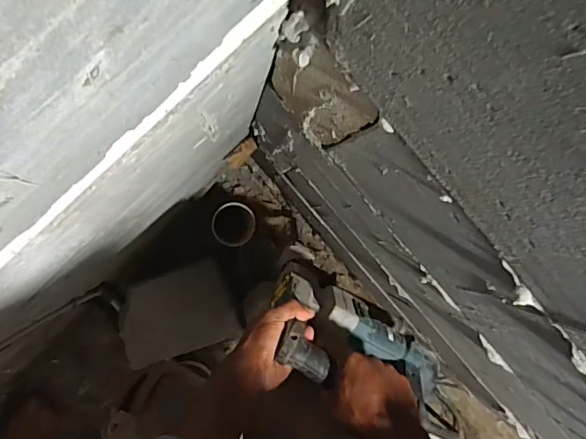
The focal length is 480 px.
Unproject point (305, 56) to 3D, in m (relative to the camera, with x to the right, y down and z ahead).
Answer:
(0.008, -0.126, 0.373)

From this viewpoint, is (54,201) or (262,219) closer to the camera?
(54,201)

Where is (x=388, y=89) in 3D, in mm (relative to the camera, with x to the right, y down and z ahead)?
(57, -81, 307)

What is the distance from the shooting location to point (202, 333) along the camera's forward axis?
116.5 centimetres

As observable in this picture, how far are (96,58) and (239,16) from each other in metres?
0.12

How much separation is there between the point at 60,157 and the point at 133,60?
65mm

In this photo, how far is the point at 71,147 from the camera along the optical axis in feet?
0.72

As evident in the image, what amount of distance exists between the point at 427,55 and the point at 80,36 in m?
0.17

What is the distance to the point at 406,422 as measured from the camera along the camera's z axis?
0.51 meters

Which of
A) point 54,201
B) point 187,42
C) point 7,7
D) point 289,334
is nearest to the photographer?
point 7,7

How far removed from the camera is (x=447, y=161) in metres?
0.32

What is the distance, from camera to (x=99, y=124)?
0.733ft

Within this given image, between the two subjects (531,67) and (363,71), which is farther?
(363,71)

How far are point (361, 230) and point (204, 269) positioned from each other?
1.871ft

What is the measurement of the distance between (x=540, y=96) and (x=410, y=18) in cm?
6.9

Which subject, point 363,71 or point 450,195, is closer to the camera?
point 363,71

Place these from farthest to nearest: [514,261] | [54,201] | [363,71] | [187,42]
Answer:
[514,261], [363,71], [54,201], [187,42]

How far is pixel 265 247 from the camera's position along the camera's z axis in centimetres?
117.1

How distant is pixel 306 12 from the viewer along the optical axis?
33.1 cm

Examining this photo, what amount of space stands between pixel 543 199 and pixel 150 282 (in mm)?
1012

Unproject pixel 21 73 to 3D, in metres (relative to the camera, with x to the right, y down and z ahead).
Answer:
(-0.080, -0.043, 0.131)

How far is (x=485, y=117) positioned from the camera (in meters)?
0.25

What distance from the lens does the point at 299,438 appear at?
2.064ft
